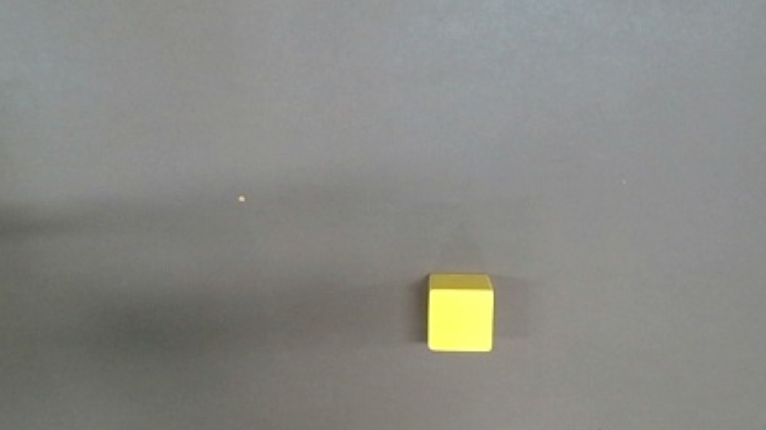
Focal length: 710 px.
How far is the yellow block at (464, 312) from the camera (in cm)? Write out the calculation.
Actual span ≈ 4.8 cm
Opposite edges: (428, 312), (492, 312)
Span in the image = 492 - 428 = 64 px
Depth = focal length * actual span / span in the image = 710 * 4.8 / 64 = 53.2 cm
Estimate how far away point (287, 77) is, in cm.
56.1
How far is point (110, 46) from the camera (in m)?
0.559
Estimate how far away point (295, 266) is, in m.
0.582
